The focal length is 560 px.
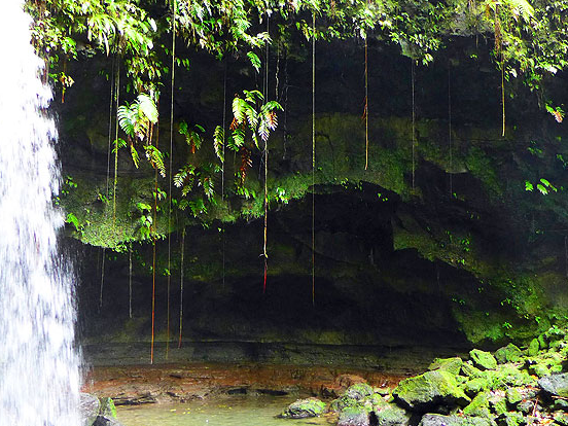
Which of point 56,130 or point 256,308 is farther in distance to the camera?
point 256,308

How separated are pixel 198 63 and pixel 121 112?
1.60 meters

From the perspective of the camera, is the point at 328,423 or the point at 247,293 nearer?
the point at 328,423

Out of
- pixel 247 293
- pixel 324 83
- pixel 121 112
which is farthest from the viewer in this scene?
pixel 247 293

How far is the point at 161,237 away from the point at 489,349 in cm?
604

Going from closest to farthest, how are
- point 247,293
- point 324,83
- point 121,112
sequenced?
point 121,112
point 324,83
point 247,293

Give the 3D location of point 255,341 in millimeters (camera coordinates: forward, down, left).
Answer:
(10837, 2497, 541)

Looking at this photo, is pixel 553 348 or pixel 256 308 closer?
pixel 553 348

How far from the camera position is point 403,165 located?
9.67m

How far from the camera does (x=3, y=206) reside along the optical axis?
24.0 feet

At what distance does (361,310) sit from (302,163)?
128 inches

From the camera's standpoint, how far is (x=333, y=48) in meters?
8.71

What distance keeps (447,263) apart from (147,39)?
6168 millimetres

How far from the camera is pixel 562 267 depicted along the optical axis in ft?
31.7

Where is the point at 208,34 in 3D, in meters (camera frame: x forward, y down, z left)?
(8.22, -2.53, 1.06)

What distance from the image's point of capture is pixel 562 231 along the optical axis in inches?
378

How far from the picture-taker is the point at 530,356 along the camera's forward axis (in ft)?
29.1

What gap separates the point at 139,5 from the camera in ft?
25.7

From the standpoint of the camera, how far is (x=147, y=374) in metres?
10.3

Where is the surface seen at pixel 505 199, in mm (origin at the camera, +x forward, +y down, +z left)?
(9634, -244, -3911)

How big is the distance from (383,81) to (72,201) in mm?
5254

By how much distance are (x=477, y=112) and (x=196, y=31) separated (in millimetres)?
4766

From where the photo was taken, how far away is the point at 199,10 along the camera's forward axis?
7996 millimetres
